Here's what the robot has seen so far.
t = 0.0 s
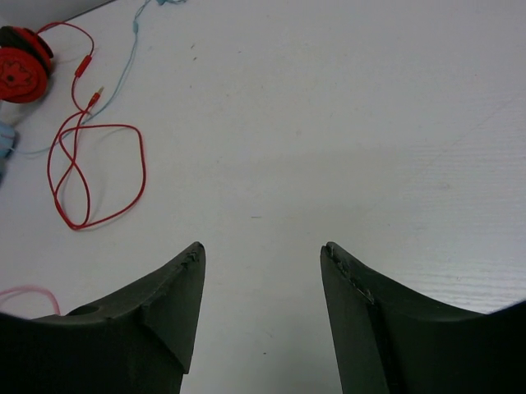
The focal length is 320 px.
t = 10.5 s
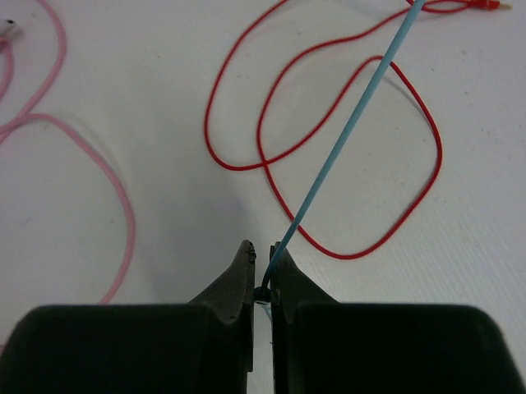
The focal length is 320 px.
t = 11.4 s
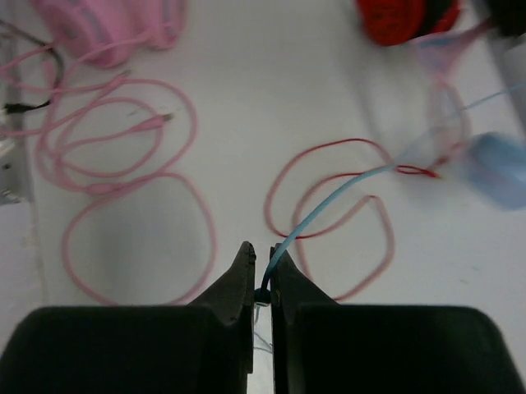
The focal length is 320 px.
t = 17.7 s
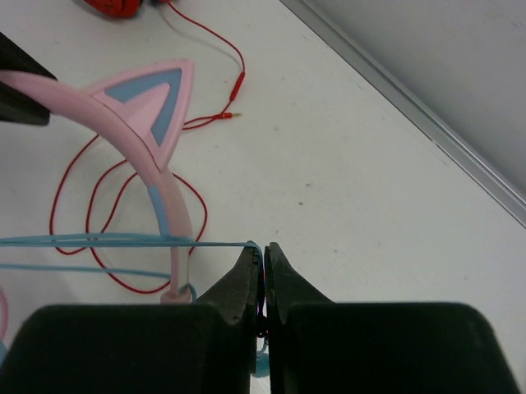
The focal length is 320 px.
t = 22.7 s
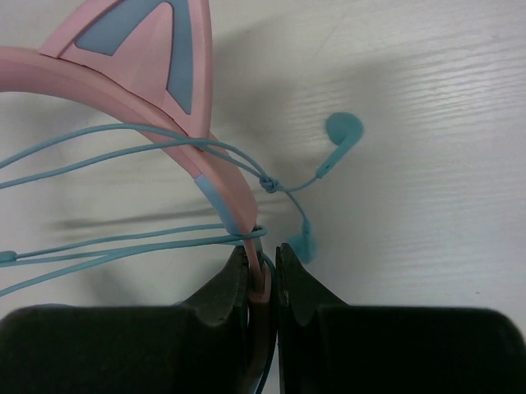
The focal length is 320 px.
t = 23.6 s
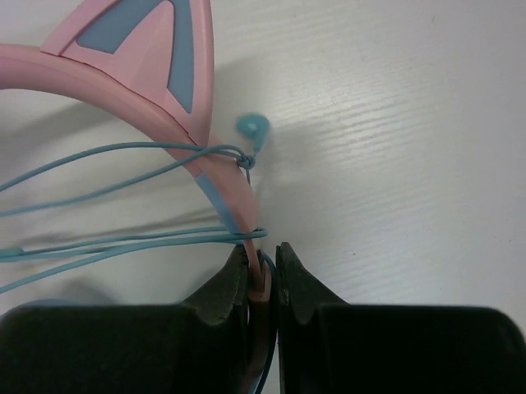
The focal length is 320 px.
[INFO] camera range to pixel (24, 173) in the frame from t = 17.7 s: 374 mm
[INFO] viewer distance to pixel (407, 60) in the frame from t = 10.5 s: 248 mm
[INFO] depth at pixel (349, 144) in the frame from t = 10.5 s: 234 mm
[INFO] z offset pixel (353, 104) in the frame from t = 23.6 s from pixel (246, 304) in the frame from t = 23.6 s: 79 mm
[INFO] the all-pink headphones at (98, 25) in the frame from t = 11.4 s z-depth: 316 mm
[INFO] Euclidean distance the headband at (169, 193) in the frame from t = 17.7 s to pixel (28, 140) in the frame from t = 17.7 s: 354 mm
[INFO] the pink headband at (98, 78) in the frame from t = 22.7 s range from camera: 86 mm
